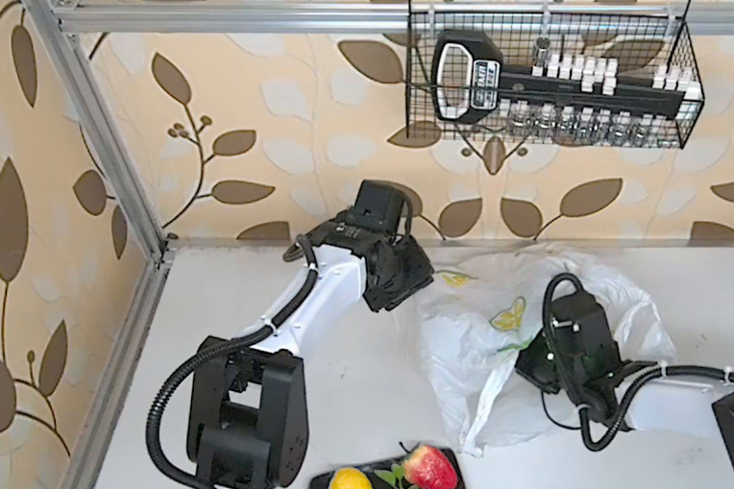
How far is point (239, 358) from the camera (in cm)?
62.7
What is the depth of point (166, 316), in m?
1.16
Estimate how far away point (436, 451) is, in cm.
91.9
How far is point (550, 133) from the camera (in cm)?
90.7
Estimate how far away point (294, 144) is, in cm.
110.7
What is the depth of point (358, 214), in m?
0.84
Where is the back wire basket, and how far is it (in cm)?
(497, 78), 85.3 cm
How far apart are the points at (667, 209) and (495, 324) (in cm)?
46.3
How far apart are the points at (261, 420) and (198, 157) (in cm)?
68.0
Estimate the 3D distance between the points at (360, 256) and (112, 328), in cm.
63.9
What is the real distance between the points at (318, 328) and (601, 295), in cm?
42.3
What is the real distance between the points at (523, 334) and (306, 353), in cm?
31.7
